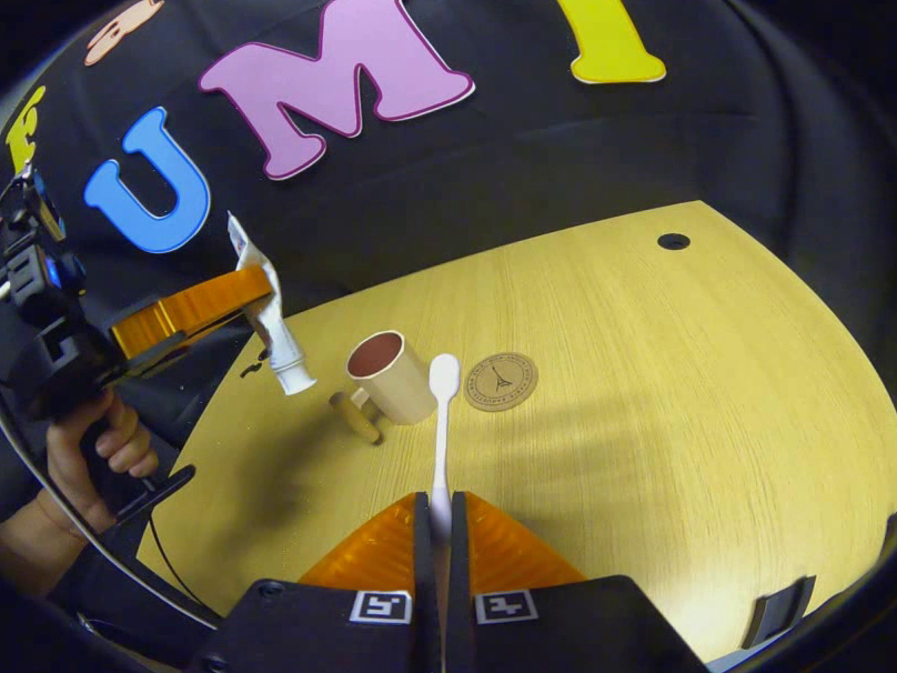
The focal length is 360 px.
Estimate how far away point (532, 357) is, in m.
0.414
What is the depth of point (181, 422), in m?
0.998
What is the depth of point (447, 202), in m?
0.565
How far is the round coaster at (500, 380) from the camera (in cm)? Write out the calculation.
Real size ≈ 9.0 cm
Opposite edges: (466, 399), (534, 365)
Size in pixels = √((534 − 466)² + (399 − 365)²) = 76 px
Distance = focal length × real size ÷ size in pixels = 360 × 9.0 ÷ 76 = 42.6 cm
